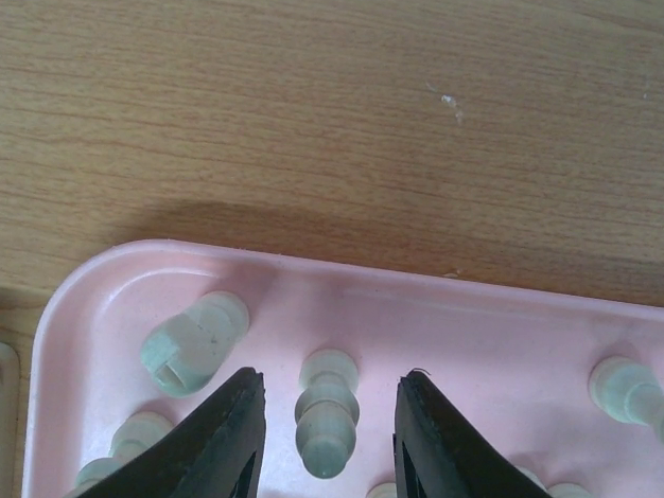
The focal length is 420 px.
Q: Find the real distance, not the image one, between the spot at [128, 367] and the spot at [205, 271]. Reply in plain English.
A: Close to 0.037 m.
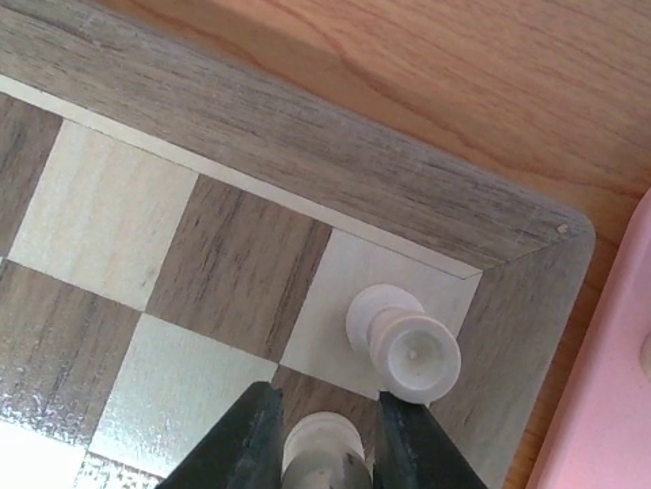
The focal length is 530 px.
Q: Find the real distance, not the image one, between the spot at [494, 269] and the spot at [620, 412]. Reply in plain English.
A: Close to 0.062 m.
